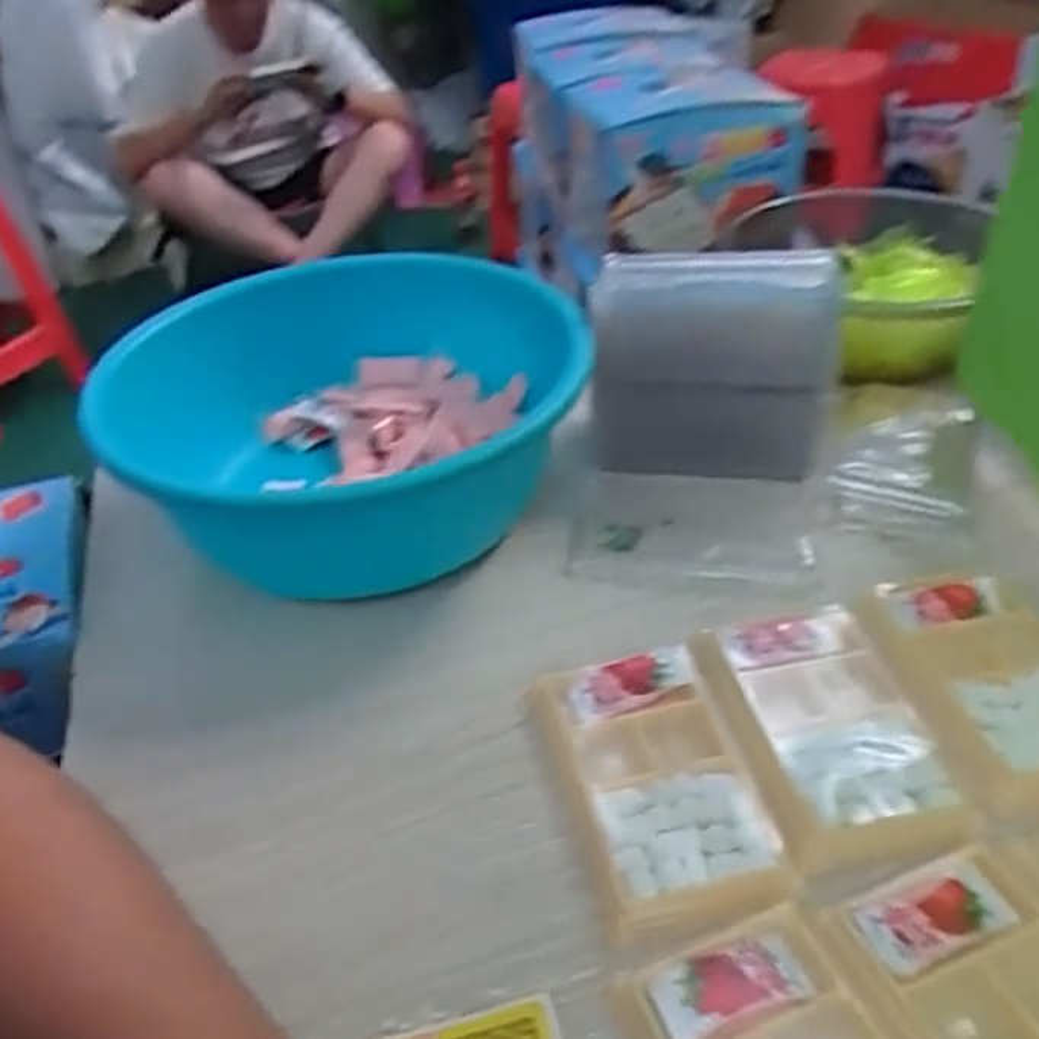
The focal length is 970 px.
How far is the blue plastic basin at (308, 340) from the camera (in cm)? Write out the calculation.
Edge pixels: (78, 401), (577, 401)
Real size ≈ 29.9 cm
Apparent size = 577 − 78 = 499 px
Distance = focal length × real size ÷ apparent size = 970 × 29.9 ÷ 499 = 58.1 cm
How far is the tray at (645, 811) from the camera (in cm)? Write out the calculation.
Edge pixels: (614, 659), (712, 922)
Real size ≈ 12.2 cm
Apparent size = √((712 − 614)² + (922 − 659)²) = 281 px
Distance = focal length × real size ÷ apparent size = 970 × 12.2 ÷ 281 = 42.1 cm
